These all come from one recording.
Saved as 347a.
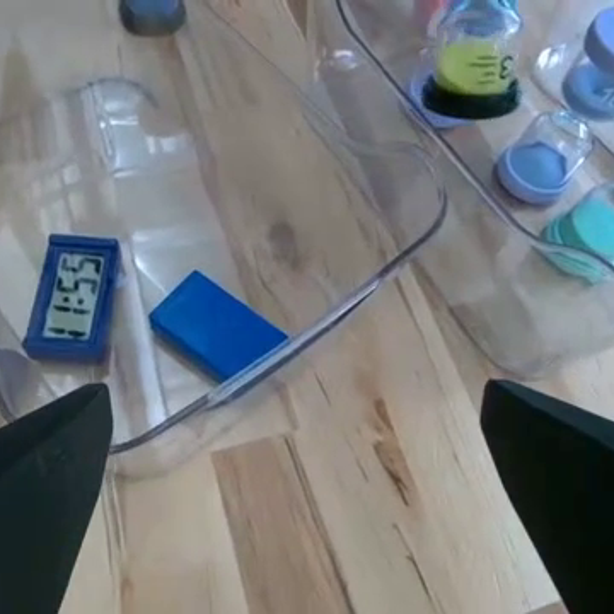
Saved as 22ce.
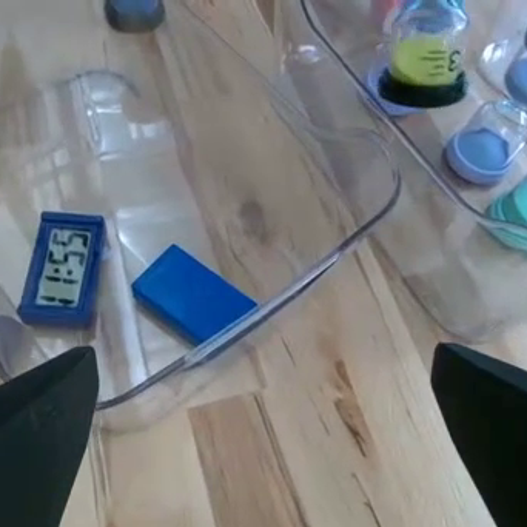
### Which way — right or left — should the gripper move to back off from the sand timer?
left

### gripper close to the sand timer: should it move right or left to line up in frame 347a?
right

